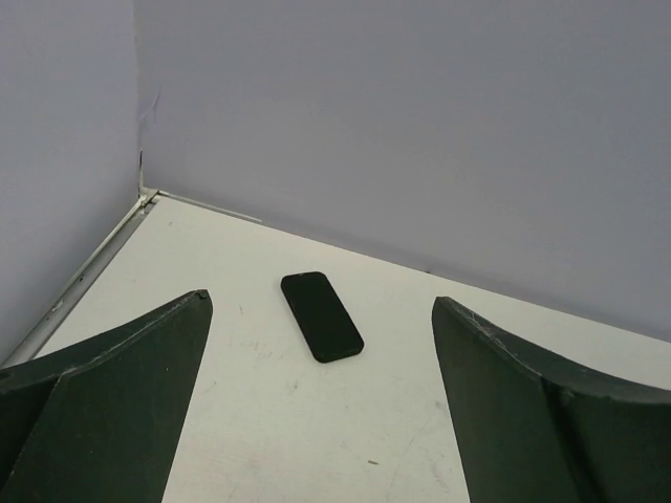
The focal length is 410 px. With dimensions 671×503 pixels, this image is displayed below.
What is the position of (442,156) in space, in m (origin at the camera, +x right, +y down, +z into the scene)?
(0.163, -0.148, 0.611)

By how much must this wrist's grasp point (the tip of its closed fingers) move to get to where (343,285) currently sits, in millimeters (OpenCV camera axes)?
(21, 29, 505)

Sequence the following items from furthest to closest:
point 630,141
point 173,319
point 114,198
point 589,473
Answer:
point 114,198, point 630,141, point 173,319, point 589,473

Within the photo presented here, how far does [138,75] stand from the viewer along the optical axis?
1.928 feet

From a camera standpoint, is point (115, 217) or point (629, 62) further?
point (115, 217)

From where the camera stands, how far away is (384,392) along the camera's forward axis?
0.530m

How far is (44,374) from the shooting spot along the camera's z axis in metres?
0.075

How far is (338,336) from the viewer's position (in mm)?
565

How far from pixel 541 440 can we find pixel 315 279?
567 mm

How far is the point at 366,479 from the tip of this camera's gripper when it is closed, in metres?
0.373

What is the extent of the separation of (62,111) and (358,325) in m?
0.451

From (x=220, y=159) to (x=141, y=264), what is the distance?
0.682 feet

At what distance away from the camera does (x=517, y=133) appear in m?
0.573

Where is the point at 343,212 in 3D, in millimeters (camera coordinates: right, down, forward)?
(17, -74, 700)

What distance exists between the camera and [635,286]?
0.724 meters

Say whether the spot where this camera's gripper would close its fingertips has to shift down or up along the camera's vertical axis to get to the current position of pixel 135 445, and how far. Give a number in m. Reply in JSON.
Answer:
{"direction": "down", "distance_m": 0.028}

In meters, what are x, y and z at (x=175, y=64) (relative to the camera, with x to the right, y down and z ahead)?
(-0.220, -0.268, 0.571)

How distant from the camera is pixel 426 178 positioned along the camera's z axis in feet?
2.093

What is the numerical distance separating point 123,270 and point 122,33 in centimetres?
30.8

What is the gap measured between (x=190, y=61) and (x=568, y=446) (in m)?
0.629

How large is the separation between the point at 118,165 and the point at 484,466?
0.656m

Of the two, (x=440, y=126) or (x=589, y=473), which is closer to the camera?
(x=589, y=473)

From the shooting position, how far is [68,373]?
7.6cm

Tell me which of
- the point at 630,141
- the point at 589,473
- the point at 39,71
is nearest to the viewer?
the point at 589,473

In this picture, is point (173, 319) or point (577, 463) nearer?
point (577, 463)

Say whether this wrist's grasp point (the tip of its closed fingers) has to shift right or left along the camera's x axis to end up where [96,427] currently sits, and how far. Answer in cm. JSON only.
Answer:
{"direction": "left", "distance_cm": 4.2}

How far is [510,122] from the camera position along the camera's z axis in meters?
0.564
